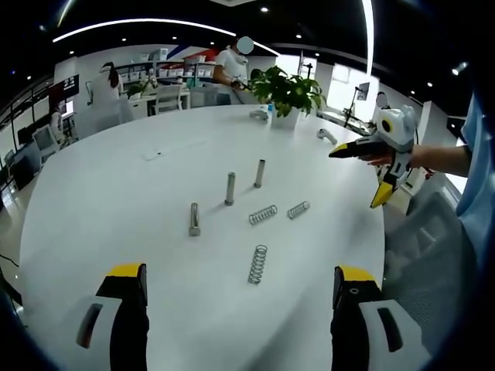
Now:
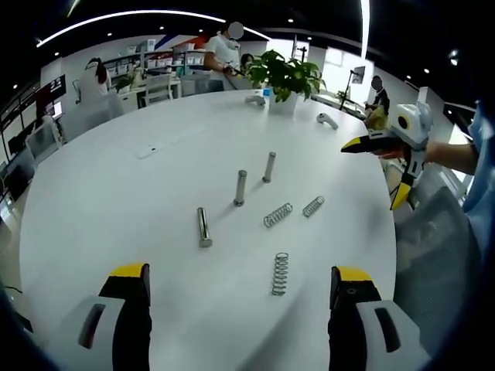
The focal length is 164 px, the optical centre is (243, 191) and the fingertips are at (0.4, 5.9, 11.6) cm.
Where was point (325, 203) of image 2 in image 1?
[310, 208]
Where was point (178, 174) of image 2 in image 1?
[178, 176]
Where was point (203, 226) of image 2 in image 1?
[194, 219]
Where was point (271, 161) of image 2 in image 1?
[262, 167]
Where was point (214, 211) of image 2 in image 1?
[205, 207]
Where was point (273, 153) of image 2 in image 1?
[263, 160]
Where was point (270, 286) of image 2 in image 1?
[248, 275]
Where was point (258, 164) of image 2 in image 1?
[252, 171]
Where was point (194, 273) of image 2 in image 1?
[181, 257]
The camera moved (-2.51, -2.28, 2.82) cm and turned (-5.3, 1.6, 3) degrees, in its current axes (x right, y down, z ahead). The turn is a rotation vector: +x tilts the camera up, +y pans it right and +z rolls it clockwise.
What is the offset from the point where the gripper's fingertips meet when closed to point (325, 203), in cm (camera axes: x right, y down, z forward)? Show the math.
Match in image 1: (310, 208)
Lens distortion: too large to triangulate
Depth by eye ≈ 27.3 cm
Right of the camera ≈ 15.0 cm
Down from the camera ≈ 2.1 cm
From the fingertips = (right, down, depth) - fingertips = (15.0, 2.1, 27.3) - (0.4, 5.9, 11.6) = (14.6, -3.8, 15.7) cm
Between the fingers? no
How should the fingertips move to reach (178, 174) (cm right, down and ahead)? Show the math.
Match in image 1: (178, 176)
Lens distortion: small
Without the rotation = (178, 176) rotated by (5.3, -1.6, -3) degrees = (171, 164)
Parallax in y = 164 - 174 = -10 px
Pixels from centre = 164 - 191 = -27 px
Depth = (focal length * move down - pixels from centre * move ahead) / parallax = (164 * (-2.28) - (-27) * 2.82) / (-10) = (-373.92 - (-76.14)) / (-10) = -297.78 / (-10) = 29.8 cm
Right of the camera ≈ -12.7 cm
Down from the camera ≈ -3.4 cm
From the fingertips = (right, down, depth) - fingertips = (-12.7, -3.4, 29.8) - (0.4, 5.9, 11.6) = (-13.1, -9.3, 18.2) cm
Between the fingers? no
